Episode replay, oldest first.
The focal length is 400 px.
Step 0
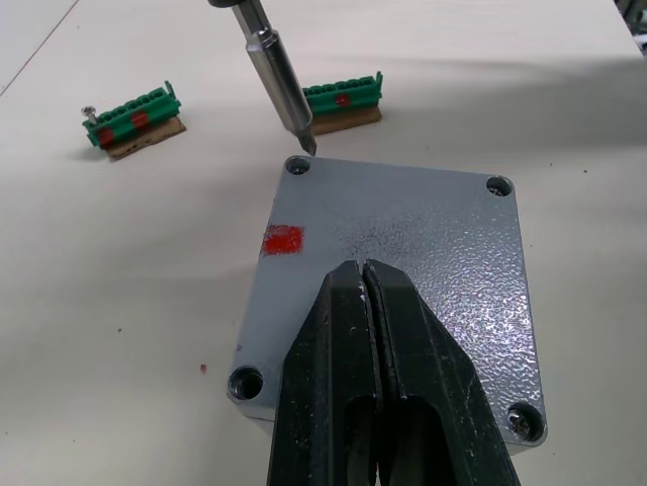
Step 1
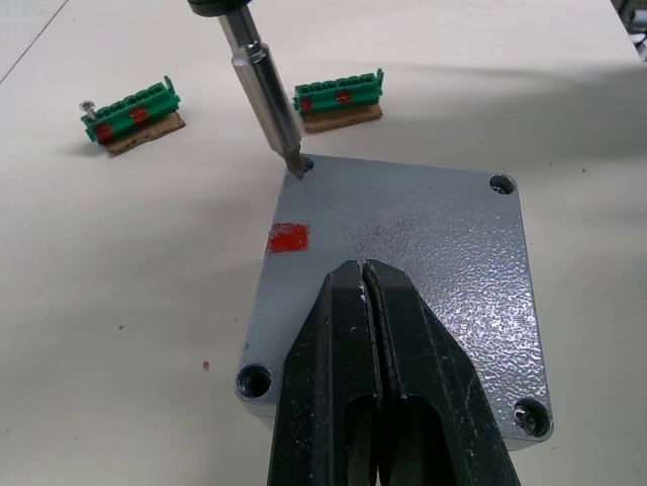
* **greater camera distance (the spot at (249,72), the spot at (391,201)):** The spot at (391,201)
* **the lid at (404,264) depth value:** 101 mm
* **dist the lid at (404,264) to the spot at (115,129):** 154 mm
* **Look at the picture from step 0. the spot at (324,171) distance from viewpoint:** 112 mm
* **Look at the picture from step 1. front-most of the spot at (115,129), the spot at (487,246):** The spot at (487,246)
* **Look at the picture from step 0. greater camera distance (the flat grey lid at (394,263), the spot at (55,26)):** The spot at (55,26)
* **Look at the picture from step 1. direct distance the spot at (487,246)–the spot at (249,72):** 73 mm
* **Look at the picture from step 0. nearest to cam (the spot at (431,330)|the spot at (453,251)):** The spot at (431,330)
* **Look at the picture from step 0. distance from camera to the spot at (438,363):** 65 mm
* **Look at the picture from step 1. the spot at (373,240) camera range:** 105 mm
